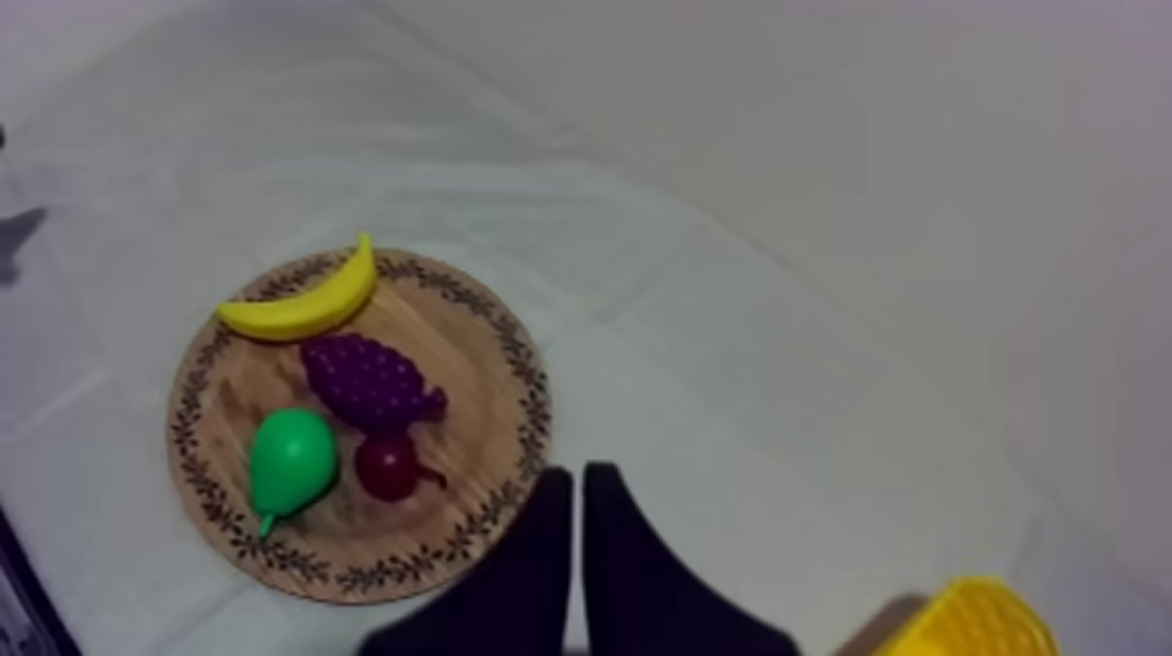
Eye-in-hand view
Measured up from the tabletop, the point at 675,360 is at 0.0 centimetres.
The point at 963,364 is 3.8 centimetres above the tabletop.
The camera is 47.3 centimetres above the tabletop.
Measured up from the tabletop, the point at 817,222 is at 5.9 centimetres.
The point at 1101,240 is 22.2 centimetres above the tabletop.
